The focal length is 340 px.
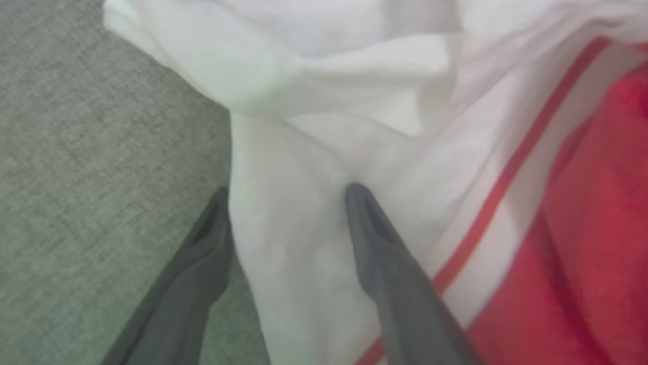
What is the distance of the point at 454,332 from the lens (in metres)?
0.06

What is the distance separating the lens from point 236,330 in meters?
0.09

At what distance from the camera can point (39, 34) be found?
0.261ft

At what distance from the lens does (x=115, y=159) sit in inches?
3.25

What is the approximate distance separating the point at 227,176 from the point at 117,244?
1.26 inches

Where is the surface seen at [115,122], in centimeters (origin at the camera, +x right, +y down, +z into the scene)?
(-5.3, -1.5, 8.2)

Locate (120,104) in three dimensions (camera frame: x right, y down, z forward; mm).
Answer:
(-52, -20, 83)

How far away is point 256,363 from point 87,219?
0.188ft

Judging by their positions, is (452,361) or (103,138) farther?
(103,138)

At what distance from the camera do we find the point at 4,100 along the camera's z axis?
78mm

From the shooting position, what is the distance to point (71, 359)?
3.20 inches

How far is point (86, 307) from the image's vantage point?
8.2 centimetres

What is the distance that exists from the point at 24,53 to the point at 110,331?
74 millimetres

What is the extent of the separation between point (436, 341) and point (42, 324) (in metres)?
0.09

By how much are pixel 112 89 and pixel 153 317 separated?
57 millimetres

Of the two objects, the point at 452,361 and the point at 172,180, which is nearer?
the point at 452,361

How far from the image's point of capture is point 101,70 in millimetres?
82

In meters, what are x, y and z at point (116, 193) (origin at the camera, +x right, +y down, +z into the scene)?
(-0.053, 0.003, 0.083)

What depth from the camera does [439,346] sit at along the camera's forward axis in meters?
0.06
